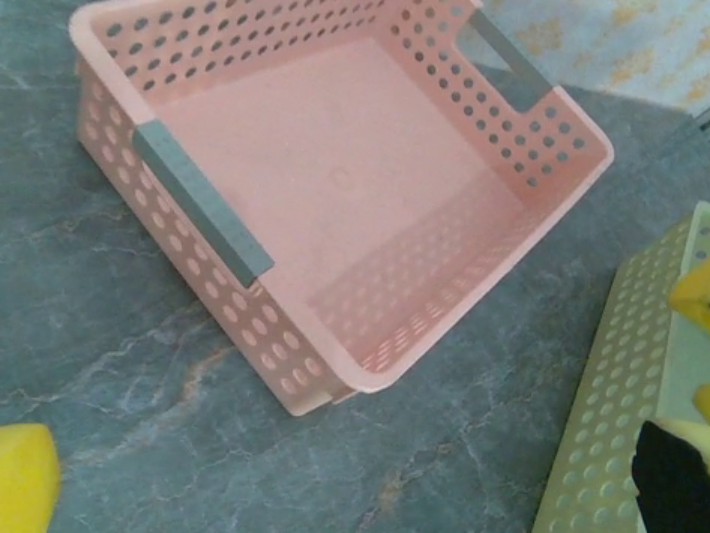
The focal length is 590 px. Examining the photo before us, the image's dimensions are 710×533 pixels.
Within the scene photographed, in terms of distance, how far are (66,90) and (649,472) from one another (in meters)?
0.33

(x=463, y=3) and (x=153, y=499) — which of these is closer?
(x=153, y=499)

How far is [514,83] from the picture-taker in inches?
19.40

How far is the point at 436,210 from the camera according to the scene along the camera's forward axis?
41.5cm

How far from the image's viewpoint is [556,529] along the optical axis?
317 millimetres

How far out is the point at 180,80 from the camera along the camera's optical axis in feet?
1.11

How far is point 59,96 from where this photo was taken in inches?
12.45

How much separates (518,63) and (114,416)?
0.35 metres

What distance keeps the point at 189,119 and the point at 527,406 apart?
273mm

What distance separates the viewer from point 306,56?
424mm

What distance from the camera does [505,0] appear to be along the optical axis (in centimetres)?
49.2

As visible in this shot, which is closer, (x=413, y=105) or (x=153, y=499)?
(x=153, y=499)

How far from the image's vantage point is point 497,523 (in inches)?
12.90

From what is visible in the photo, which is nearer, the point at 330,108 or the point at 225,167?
the point at 225,167

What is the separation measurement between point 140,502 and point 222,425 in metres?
0.05

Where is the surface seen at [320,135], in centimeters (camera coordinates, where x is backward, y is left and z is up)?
(-39.4, 2.3, 8.8)

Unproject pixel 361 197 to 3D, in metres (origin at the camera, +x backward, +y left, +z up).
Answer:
(-0.385, -0.004, 0.045)
